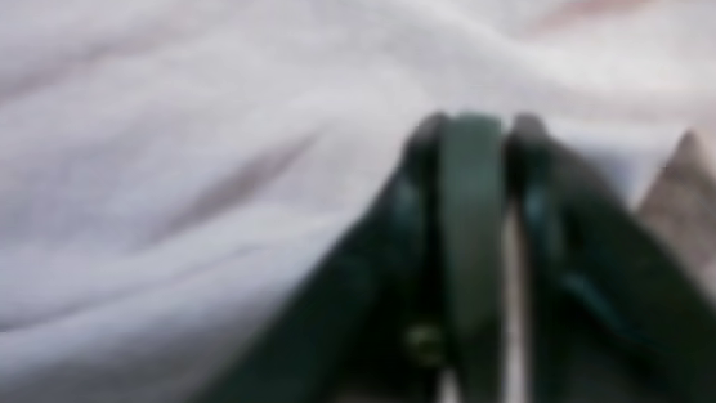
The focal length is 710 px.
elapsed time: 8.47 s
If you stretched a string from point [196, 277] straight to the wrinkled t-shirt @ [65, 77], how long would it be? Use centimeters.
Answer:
6.5
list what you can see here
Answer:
pale wrinkled cloth, dark gripper, brownish patch on the right
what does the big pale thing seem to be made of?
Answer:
soft fabric
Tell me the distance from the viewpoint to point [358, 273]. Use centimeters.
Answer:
8.7
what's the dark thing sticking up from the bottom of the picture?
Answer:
it looks like the robot's gripper, though it's quite blurry.
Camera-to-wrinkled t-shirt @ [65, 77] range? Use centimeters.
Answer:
20.3
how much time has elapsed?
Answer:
8.47 seconds have elapsed.
